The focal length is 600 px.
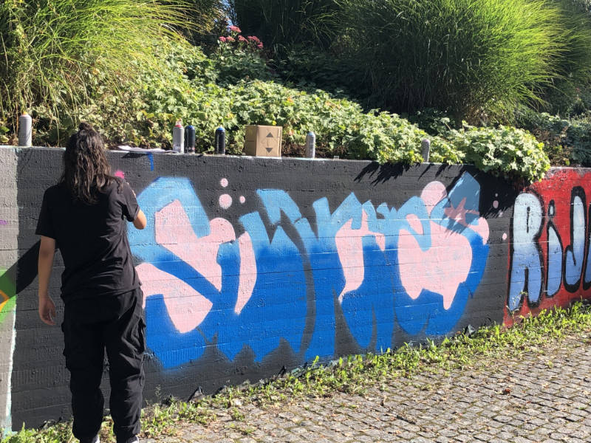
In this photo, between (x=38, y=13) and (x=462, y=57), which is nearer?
(x=38, y=13)

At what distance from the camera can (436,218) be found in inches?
242

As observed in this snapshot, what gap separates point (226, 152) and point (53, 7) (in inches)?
68.0

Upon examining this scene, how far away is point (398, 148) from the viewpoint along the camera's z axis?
19.1ft

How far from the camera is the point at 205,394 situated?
4633 millimetres

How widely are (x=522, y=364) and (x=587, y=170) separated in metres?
3.42

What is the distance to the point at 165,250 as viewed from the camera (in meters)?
4.40

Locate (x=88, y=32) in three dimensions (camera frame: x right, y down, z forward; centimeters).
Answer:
(-158, -144, 461)

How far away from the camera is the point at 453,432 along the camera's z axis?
4.20m

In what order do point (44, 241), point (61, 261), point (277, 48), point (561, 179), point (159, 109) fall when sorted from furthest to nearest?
point (277, 48) > point (561, 179) > point (159, 109) > point (61, 261) > point (44, 241)

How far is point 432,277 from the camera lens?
6098 mm

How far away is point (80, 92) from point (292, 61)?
192 inches

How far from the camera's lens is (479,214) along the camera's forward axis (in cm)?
657

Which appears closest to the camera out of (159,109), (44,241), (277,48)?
(44,241)

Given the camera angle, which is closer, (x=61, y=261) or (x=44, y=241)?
(x=44, y=241)

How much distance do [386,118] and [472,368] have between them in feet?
9.66

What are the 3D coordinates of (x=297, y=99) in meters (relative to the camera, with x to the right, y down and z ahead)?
(0.02, -1.35, 6.64)

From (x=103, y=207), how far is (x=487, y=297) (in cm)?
470

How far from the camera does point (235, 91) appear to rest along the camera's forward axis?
6594 mm

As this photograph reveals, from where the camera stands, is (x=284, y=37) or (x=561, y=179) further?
(x=284, y=37)

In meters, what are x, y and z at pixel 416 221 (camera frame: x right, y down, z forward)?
(1.19, 0.00, 5.97)

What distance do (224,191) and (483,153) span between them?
3251 mm

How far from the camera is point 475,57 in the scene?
823 cm
